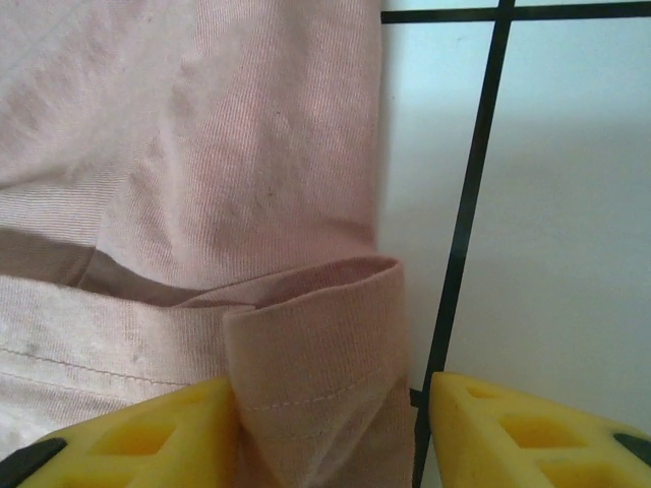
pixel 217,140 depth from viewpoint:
108 mm.
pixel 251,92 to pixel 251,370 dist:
72 mm.
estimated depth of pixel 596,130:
91 mm.
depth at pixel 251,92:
108 mm.
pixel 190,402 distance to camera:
77 mm.
